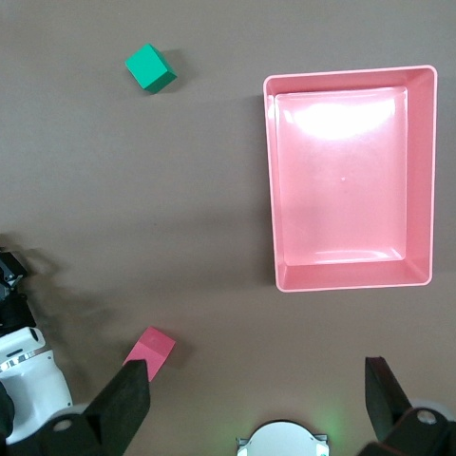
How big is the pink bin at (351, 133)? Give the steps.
Actual size ≈ 32.4 cm
Edge pixels: (349, 72), (361, 287)
Size in the image = √((361 − 349)² + (287 − 72)²) = 215 px
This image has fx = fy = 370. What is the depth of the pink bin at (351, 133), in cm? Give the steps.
Depth = focal length × actual size ÷ size in the image = 370 × 32.4 ÷ 215 = 55.8 cm
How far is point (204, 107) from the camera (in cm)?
61.6
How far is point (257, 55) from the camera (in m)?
0.59
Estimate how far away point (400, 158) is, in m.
0.62
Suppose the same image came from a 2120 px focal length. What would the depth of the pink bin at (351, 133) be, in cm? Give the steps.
Depth = focal length × actual size ÷ size in the image = 2120 × 32.4 ÷ 215 = 319.5 cm
